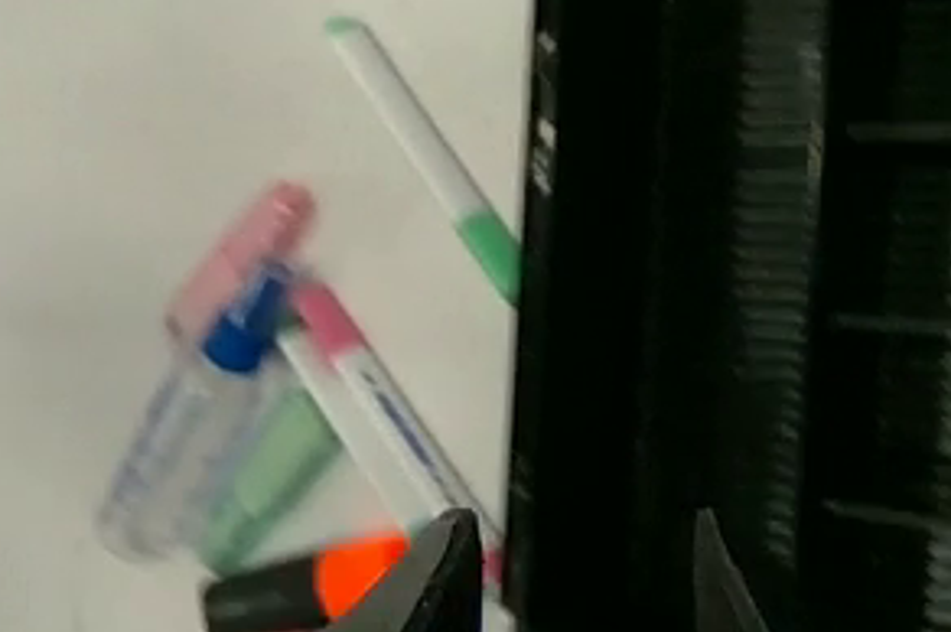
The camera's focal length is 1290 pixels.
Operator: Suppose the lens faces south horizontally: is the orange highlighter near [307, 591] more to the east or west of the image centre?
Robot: east
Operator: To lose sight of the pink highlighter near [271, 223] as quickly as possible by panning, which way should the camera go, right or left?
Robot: right
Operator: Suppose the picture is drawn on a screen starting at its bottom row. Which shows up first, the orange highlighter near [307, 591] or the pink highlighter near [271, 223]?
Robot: the orange highlighter
